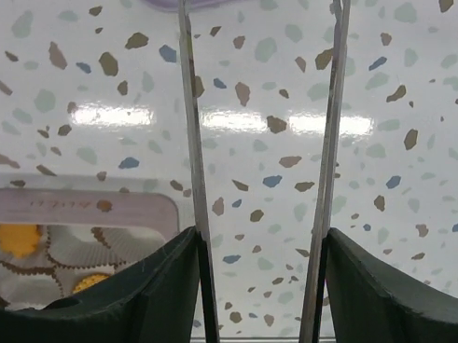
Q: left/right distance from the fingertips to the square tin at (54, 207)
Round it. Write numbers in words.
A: left: nineteen centimetres
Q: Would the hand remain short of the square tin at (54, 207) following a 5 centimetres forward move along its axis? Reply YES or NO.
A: YES
